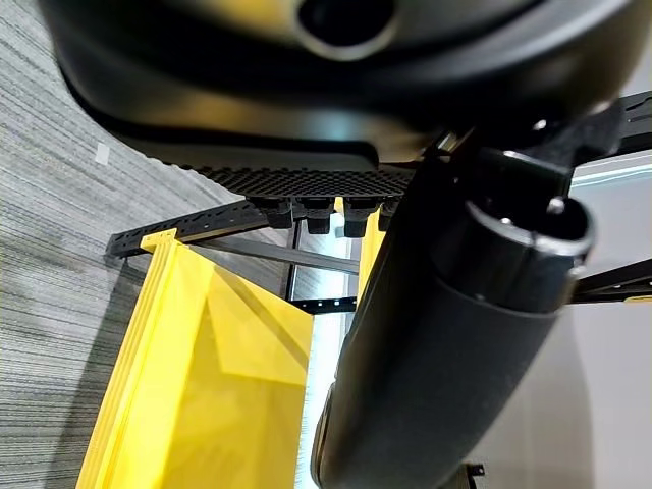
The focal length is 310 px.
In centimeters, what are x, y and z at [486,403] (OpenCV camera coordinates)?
(2.9, 3.0, 6.2)

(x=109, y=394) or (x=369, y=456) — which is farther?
(x=109, y=394)

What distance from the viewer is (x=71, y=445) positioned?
0.489m

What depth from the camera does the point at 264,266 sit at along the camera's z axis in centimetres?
90.4

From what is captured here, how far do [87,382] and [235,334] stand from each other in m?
0.251

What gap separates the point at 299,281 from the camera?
1.002 metres

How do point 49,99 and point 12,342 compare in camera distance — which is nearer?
point 12,342

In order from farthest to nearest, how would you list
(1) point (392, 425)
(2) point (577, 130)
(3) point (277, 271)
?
(3) point (277, 271) > (1) point (392, 425) > (2) point (577, 130)

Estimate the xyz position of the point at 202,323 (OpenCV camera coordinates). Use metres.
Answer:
(-0.229, 0.110, 0.505)

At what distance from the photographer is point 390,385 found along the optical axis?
0.065m

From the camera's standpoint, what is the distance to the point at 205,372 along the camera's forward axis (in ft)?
1.634

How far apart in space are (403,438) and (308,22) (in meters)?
0.081

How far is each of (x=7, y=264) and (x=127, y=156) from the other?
273mm

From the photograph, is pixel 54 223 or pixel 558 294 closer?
pixel 558 294

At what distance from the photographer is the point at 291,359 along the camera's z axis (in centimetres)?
72.1

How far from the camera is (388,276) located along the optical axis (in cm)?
6.2

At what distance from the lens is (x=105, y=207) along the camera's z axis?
56.2 centimetres

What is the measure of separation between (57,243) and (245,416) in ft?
1.413

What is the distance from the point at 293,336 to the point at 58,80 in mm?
654

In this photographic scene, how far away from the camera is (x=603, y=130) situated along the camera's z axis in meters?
0.048

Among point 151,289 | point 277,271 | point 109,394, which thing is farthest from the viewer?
point 277,271

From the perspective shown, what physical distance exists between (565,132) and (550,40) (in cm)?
1.5

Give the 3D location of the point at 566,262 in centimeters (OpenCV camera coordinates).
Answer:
(3.5, 0.1, 4.8)
